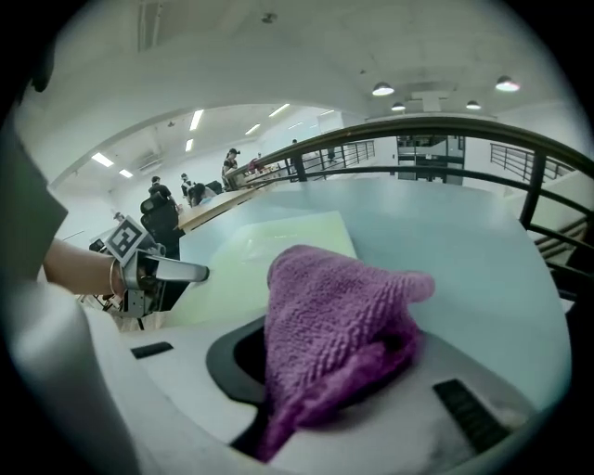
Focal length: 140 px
For point (191, 261) versus point (189, 243), closer to the camera is point (191, 261).
Weighing point (185, 243) against point (263, 271) for camera distance, the nearer is point (263, 271).
Point (302, 209) sits 0.506 meters from the camera.
